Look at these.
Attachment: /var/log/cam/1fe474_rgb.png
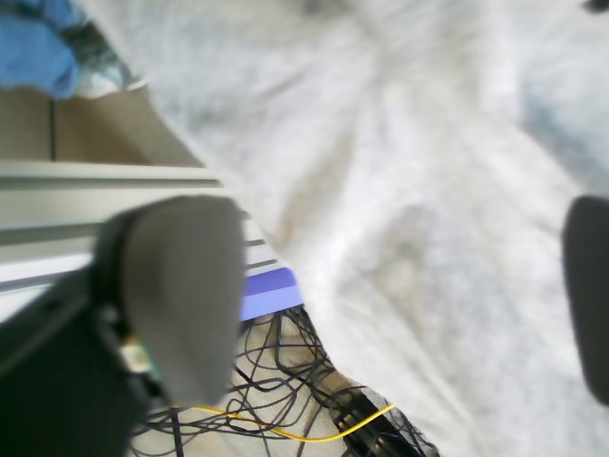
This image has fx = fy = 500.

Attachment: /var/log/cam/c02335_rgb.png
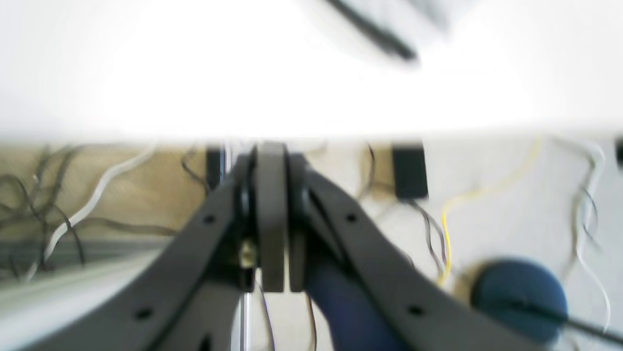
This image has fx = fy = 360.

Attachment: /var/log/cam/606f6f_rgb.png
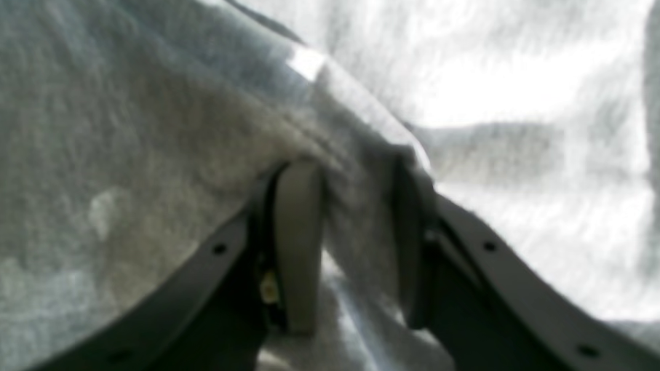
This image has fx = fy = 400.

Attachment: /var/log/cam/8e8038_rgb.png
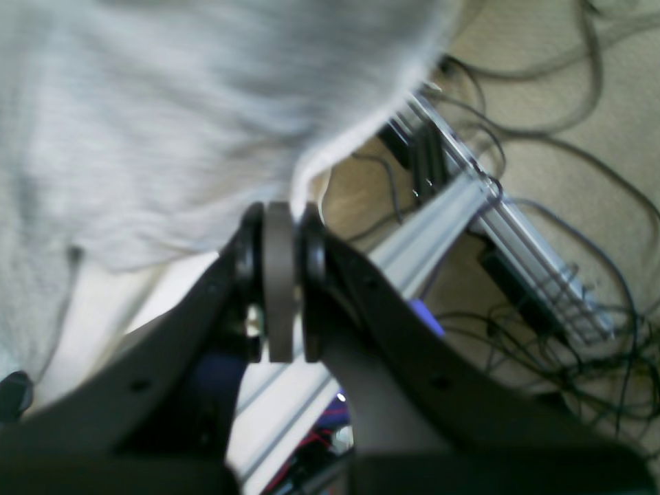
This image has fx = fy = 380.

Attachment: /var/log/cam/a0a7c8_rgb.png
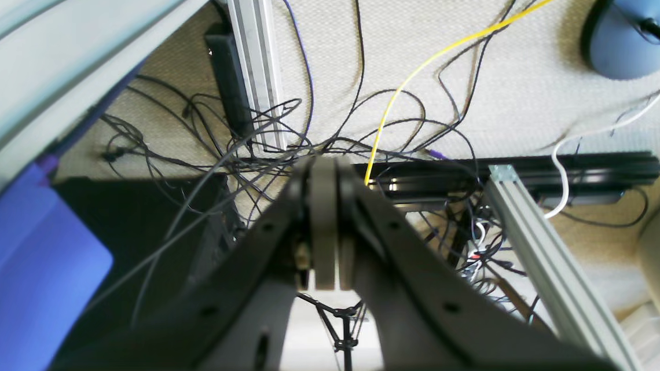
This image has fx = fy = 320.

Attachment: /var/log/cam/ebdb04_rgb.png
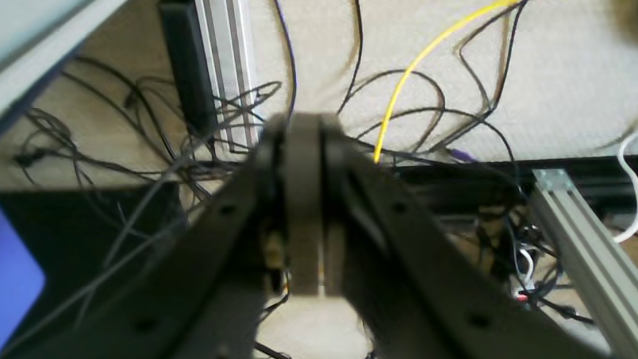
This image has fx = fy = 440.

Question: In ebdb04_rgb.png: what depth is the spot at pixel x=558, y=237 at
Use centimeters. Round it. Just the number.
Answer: 71

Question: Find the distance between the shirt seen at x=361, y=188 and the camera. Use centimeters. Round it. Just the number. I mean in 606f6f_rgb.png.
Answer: 10

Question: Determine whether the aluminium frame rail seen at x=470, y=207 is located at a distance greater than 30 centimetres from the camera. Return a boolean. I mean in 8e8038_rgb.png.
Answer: True

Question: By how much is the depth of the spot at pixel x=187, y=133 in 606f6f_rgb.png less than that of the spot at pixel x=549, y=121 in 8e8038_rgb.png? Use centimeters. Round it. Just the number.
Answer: 61

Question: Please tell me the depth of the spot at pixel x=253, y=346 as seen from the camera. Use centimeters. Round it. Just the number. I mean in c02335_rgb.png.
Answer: 85

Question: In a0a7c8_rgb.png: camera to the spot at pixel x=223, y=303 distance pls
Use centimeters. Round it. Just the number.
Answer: 6

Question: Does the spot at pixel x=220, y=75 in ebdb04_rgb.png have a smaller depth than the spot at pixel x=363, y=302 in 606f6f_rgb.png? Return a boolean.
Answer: False

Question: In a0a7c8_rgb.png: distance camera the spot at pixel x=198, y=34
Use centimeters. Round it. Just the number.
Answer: 57

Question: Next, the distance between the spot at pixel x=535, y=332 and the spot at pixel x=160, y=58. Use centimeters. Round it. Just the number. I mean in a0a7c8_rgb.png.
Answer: 71

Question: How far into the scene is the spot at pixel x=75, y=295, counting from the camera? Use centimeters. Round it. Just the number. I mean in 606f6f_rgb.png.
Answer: 11

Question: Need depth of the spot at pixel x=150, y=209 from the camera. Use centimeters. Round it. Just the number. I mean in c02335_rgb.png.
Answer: 88

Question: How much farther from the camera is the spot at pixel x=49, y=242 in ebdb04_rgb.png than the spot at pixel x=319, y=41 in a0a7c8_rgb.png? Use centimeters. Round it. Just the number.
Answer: 18

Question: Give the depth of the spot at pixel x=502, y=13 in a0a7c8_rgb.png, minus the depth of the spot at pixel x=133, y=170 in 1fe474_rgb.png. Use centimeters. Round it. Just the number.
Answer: 24

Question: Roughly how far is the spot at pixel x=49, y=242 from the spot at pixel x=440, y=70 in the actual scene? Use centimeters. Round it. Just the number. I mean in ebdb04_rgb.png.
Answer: 72

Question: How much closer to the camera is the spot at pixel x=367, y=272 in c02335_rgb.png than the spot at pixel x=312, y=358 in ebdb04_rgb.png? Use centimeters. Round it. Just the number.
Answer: 118

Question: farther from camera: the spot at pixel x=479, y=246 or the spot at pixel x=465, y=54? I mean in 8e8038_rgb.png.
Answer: spot at pixel x=479, y=246

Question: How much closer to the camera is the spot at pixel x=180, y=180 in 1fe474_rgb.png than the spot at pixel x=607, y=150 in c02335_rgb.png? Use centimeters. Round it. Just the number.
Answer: 66

